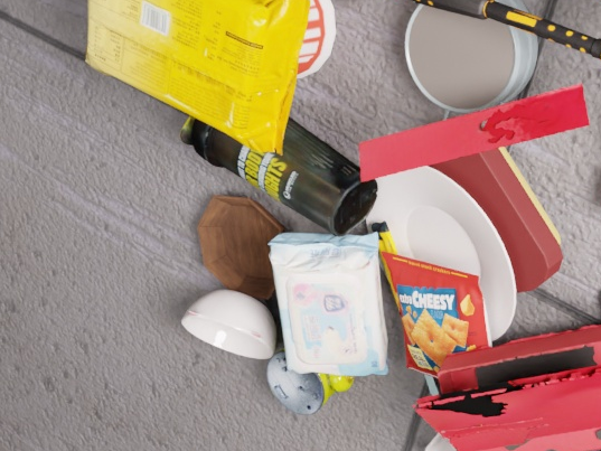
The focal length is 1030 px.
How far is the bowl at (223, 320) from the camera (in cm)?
121.2
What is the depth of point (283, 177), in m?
1.030
